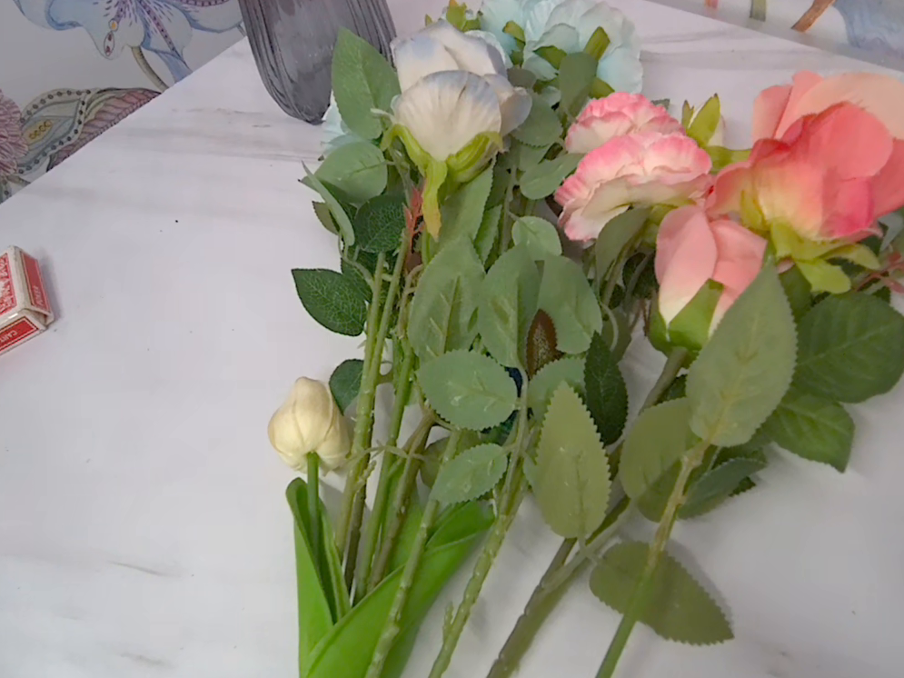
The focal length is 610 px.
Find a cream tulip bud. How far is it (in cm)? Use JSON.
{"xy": [308, 424], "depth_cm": 27.4}
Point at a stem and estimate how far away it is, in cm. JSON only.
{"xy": [690, 463], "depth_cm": 22.0}
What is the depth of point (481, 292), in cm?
25.9
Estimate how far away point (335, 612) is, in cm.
22.9
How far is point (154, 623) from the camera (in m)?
0.273
